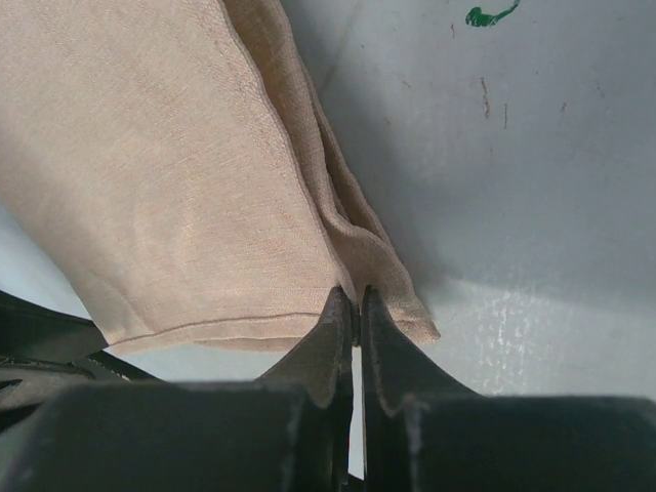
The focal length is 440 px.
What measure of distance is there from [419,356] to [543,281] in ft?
0.191

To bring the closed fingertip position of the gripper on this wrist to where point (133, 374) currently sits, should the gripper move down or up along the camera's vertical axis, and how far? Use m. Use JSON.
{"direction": "down", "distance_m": 0.094}

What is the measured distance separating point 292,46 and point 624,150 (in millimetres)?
89

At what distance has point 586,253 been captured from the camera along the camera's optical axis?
4.41 inches

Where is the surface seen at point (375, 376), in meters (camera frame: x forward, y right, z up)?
(0.078, 0.009, -0.023)

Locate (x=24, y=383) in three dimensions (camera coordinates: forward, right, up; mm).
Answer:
(262, -172, -78)

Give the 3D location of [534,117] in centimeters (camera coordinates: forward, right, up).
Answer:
(10.1, 4.9, 3.1)

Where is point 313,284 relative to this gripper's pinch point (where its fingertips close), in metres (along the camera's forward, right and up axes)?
(0.032, -0.016, 0.001)

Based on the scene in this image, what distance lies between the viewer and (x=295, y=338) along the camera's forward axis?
0.686 ft

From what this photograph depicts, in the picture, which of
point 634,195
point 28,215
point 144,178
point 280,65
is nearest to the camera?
point 634,195

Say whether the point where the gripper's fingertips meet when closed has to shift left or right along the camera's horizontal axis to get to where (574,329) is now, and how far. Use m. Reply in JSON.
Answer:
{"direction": "right", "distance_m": 0.064}

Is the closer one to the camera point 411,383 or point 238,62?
point 411,383

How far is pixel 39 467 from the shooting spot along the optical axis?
3.1cm

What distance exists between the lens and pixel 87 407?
0.109ft

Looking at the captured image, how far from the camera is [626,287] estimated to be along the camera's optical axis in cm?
11.1

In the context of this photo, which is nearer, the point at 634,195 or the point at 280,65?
the point at 634,195

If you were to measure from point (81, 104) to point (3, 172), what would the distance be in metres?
0.119

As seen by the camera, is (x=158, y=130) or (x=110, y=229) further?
(x=110, y=229)

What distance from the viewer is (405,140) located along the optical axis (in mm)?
124

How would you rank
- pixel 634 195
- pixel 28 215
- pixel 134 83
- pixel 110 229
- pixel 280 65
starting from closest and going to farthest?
pixel 634 195, pixel 280 65, pixel 134 83, pixel 110 229, pixel 28 215

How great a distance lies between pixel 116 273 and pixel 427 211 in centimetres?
21.3

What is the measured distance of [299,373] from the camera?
0.263ft

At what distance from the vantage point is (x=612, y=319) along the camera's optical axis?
0.387 feet

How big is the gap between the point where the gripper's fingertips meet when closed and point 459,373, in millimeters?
54

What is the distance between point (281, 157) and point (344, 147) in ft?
0.077

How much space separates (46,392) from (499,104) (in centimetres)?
28.9

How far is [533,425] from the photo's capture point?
0.030 m
